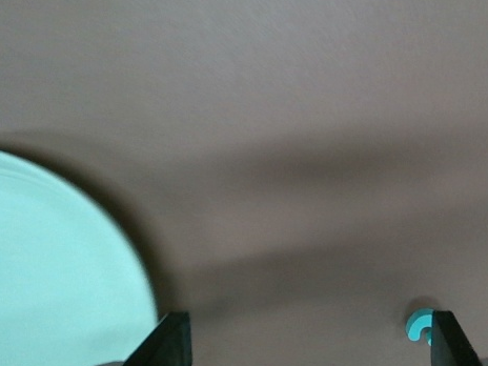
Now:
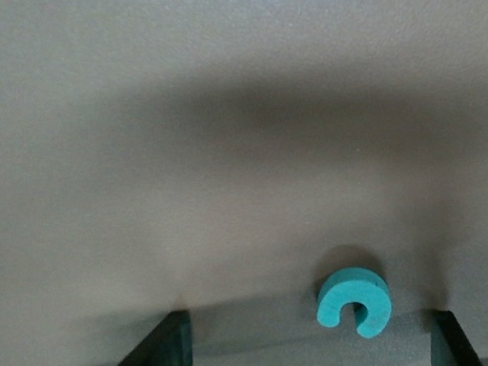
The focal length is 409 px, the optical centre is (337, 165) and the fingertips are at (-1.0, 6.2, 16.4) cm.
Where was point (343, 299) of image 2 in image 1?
[423, 324]
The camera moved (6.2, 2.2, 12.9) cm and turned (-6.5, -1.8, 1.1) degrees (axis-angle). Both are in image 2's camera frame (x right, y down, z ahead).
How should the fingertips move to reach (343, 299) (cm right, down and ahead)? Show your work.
Same point in image 1: (423, 324)
Lens distortion: small
With the camera's turn undone = (423, 324) rotated by (6.5, 1.8, -1.1) degrees = (436, 272)
Shift in x = 436 - 343 = 93 px
Pixels from centre = 436 - 337 = 99 px
Depth = (focal length * move right - pixels from centre * move ahead) / shift = (409 * 6.2 - 99 * 12.9) / 93 = (2535.8 - 1277.1) / 93 = 1258.7 / 93 = 13.5 cm
Right of the camera = (x - centre x) * depth / focal length = (343 - 337) * 13.5 / 409 = 0.2 cm
Down from the camera = (y - centre y) * depth / focal length = (299 - 165) * 13.5 / 409 = 4.4 cm
Offset = (right, down, depth) - fingertips = (0.2, 4.4, 13.5) - (-1.0, 6.2, 16.4) = (1.2, -1.8, -2.9) cm
Between the fingers? no
